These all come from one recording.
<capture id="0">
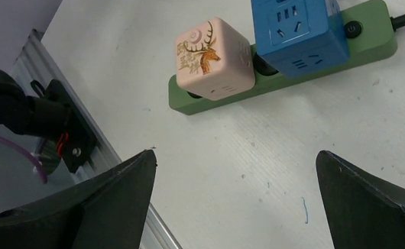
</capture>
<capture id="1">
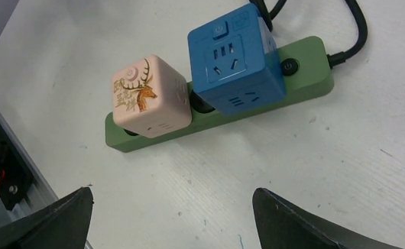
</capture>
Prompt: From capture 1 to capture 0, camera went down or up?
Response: down

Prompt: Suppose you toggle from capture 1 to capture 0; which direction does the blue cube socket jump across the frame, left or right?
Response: right

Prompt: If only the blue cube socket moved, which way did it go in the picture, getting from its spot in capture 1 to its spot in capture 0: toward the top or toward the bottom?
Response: toward the top

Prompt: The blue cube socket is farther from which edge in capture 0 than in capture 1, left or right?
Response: left

